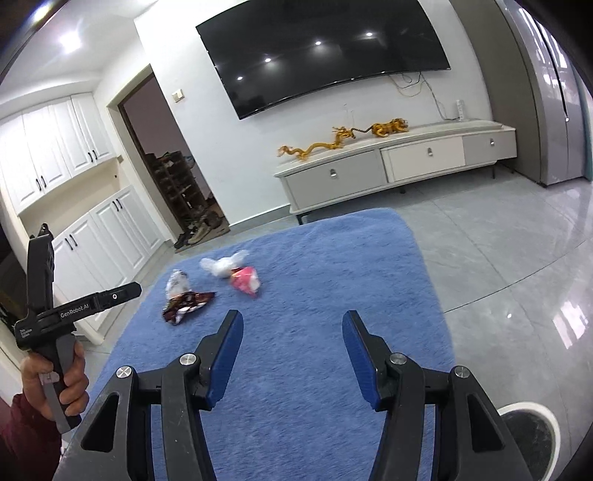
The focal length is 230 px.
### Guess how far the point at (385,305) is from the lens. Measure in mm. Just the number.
228

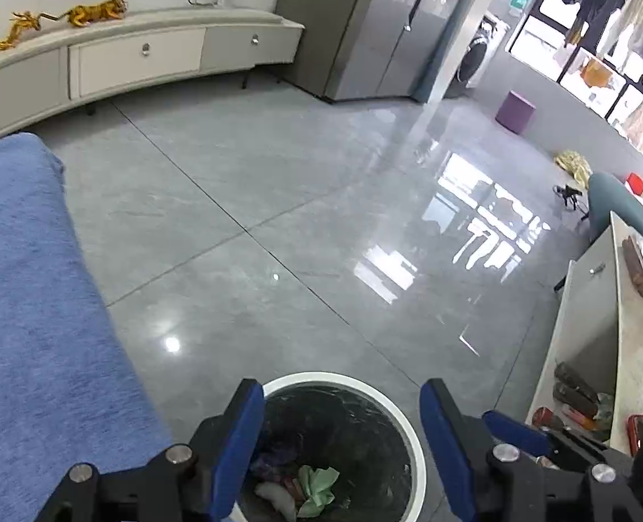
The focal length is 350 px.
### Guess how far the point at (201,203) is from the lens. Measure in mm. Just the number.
984

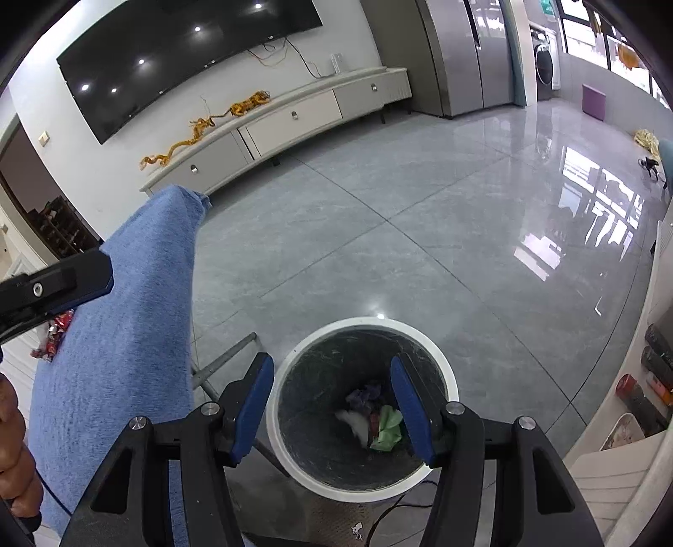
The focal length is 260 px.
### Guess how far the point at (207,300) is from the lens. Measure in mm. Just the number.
919

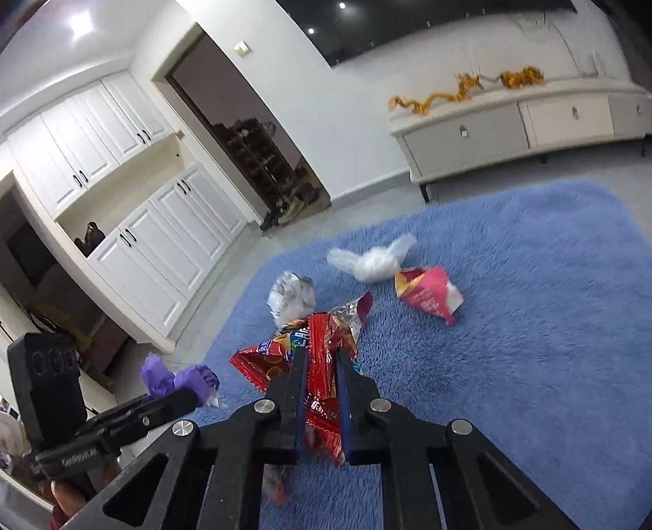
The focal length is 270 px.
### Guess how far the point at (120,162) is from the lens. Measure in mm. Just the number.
1520

